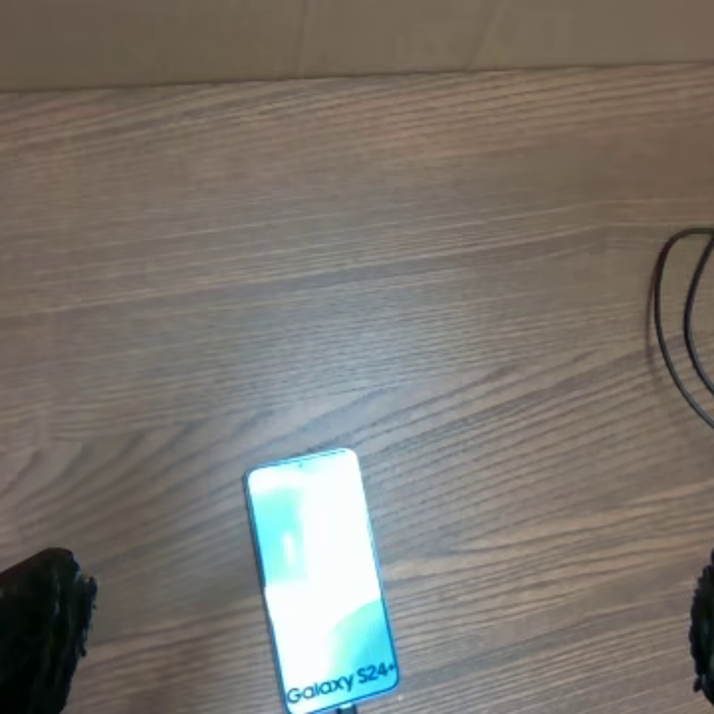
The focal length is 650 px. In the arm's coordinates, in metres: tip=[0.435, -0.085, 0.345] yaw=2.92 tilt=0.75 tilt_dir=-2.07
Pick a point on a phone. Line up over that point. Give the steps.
Phone: pixel (308, 506)
Spot straight below the gripper: (264, 541)
Gap right in the image ~ 0.028 m
Gap up in the image ~ 0.023 m
Image right, in the arm's axes = (cos(yaw), sin(yaw)) = (cos(2.92), sin(2.92)) = (-0.976, 0.220)
Image up, in the arm's axes = (-sin(yaw), cos(yaw)) = (-0.220, -0.976)
Move = gap right * image right + gap up * image up = 0.028 * (-0.976, 0.220) + 0.023 * (-0.220, -0.976) = (-0.032, -0.016) m
Target = tip + move = (0.435, -0.085) + (-0.032, -0.016) = (0.403, -0.101) m
Length of the move = sqrt((-0.032)**2 + (-0.016)**2) = 0.036 m
Lined up before moving (within 0.02 m)? 0.036 >= 0.02, so no
